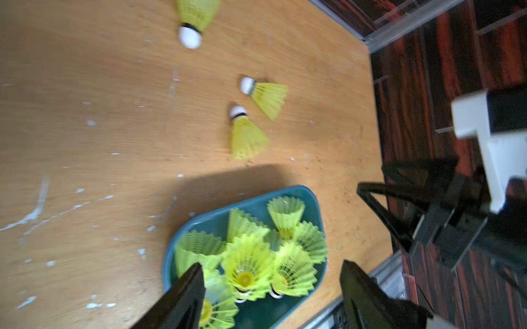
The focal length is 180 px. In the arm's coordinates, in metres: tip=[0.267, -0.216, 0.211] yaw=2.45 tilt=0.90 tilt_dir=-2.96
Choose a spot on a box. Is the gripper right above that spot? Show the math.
Box: pixel (176, 242)
Going straight down, the gripper lands at: (174, 227)
Offset right in the picture ≈ -0.010 m
Offset up in the picture ≈ -0.007 m
Picture right, in the arm's axes = (cos(yaw), sin(yaw)) = (cos(2.45), sin(2.45)) = (-0.770, 0.638)
Picture up, in the arm's axes = (-sin(yaw), cos(yaw)) = (-0.638, -0.770)
Move = offset right × picture right + offset up × picture up = -0.010 × (-0.770, 0.638) + (-0.007) × (-0.638, -0.770) = (0.012, -0.001) m
New position = tip + move = (0.267, -0.216) + (0.012, -0.001) = (0.279, -0.217) m
Distance to move = √(0.012² + (-0.001)²) = 0.012 m
Lined up (within 0.02 m)? 0.012 < 0.02, so yes
